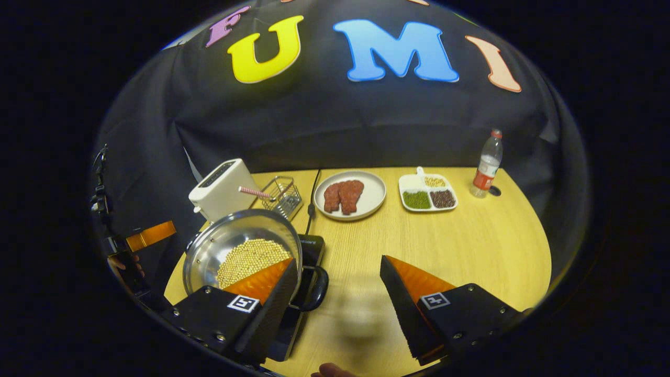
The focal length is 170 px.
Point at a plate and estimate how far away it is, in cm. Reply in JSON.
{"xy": [373, 195], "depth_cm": 47.1}
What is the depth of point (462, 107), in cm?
34.3
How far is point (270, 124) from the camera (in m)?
0.523
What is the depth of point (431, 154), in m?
0.498
